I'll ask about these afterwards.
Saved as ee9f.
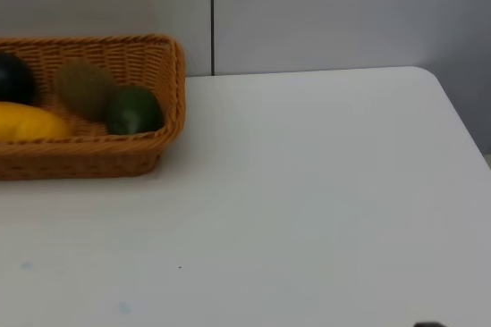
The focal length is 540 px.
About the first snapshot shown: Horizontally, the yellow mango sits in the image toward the left.
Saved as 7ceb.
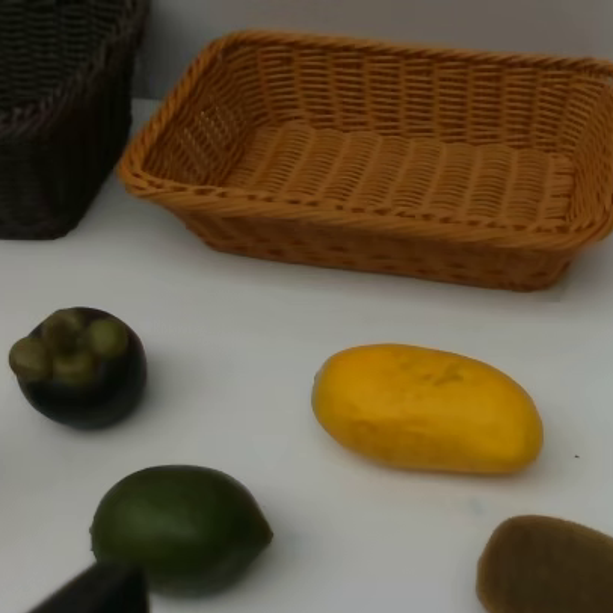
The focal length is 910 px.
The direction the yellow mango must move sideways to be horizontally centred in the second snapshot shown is left.
